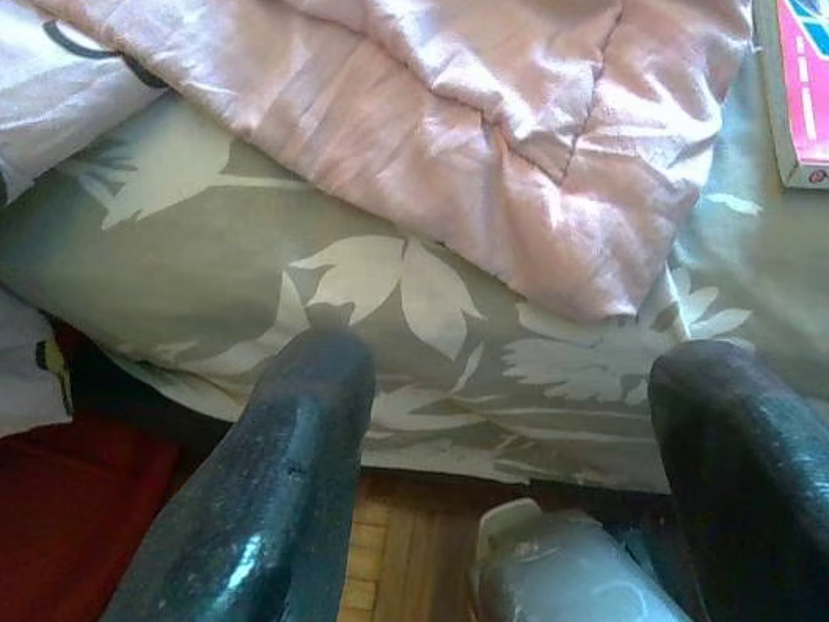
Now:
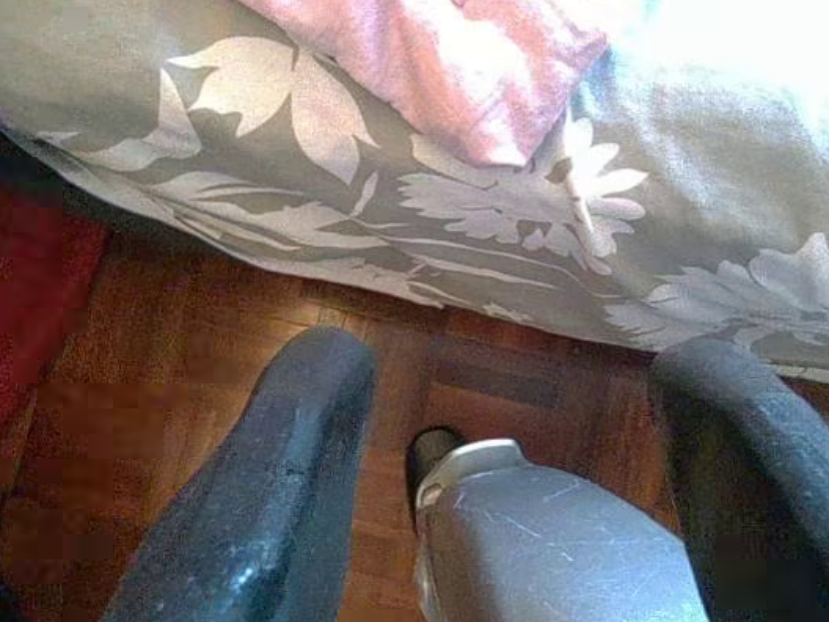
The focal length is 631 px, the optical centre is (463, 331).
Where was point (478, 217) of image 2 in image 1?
[580, 377]
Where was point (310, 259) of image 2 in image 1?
[399, 446]
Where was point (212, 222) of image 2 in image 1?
hidden
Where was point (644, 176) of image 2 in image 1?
[749, 314]
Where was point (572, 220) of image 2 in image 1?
hidden
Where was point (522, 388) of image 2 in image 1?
hidden
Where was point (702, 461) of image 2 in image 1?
on the gripper
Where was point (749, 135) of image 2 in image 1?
out of view
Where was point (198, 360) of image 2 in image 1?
hidden
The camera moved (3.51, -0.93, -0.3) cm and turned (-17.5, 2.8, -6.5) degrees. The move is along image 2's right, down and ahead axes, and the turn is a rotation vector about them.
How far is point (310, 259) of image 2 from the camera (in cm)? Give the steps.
Match in image 1: (399, 446)
Lens distortion: small
With the camera's turn undone = (399, 446) rotated by (17.5, -2.8, 6.5) degrees = (366, 242)
Disparity in x = 366 - 310 = 56 px
Pixels from centre = 366 - 463 = -97 px
Depth = (focal length * move right - pixels from centre * move ahead) / disparity = (631 * 3.51 - (-97) * (-0.3)) / 56 = (2214.81 - 29.1) / 56 = 2185.71 / 56 = 39.0 cm
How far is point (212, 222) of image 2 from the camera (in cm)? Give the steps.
Match in image 1: hidden, so can't triangulate
Estimated depth ~ 34.3 cm
